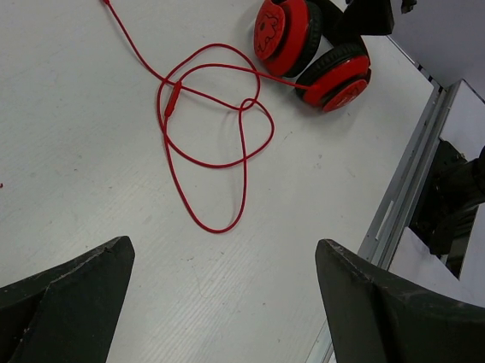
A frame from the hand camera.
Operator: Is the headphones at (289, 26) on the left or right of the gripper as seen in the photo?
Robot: right
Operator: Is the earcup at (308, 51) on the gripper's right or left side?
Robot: right
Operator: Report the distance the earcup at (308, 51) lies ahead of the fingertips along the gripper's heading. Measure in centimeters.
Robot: 29.3 centimeters
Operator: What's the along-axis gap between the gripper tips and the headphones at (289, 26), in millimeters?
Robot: 309 millimeters
